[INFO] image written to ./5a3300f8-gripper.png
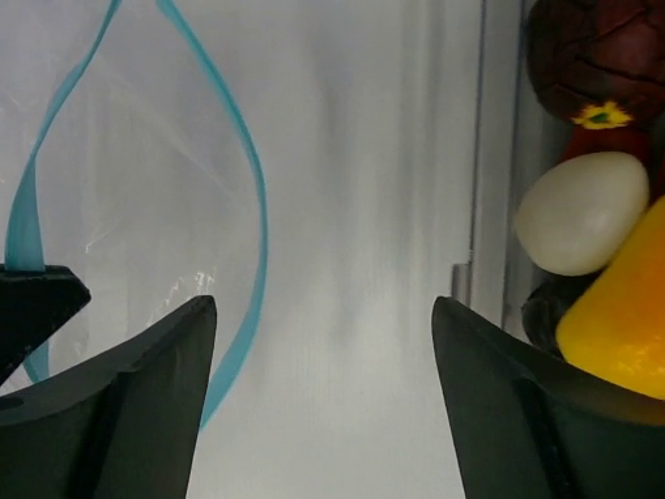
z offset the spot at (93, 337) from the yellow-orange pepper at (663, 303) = 22 centimetres
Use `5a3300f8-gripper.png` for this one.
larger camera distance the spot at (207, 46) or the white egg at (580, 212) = The spot at (207, 46)
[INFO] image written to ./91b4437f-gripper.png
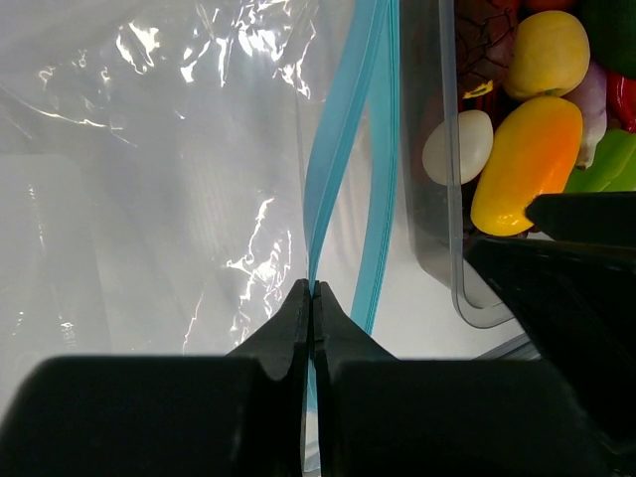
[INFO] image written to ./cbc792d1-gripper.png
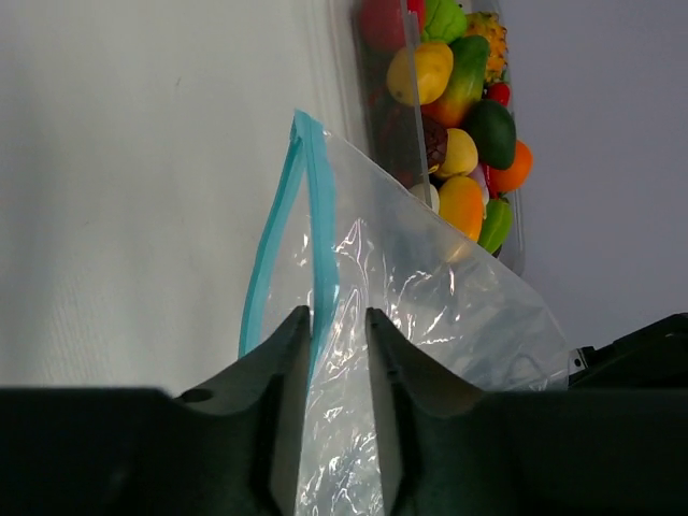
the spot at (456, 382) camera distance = 8 centimetres
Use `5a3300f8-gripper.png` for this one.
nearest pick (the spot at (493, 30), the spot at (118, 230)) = The spot at (493, 30)
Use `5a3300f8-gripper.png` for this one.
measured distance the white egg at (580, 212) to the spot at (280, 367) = 22 centimetres
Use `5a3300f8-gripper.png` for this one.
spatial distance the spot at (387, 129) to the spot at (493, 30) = 8 centimetres
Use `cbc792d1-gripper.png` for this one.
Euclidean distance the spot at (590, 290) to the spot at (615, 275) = 5 centimetres
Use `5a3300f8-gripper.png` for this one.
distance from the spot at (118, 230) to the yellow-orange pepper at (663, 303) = 34 centimetres
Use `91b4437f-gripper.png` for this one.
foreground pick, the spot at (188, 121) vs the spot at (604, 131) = The spot at (188, 121)
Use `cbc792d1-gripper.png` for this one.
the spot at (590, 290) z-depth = 83 centimetres
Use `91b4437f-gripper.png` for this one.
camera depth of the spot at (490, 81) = 26 centimetres
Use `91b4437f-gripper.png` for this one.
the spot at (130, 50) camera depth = 24 centimetres
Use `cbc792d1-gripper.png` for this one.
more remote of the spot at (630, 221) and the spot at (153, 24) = The spot at (630, 221)
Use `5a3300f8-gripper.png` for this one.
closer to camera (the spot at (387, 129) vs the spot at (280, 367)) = The spot at (387, 129)
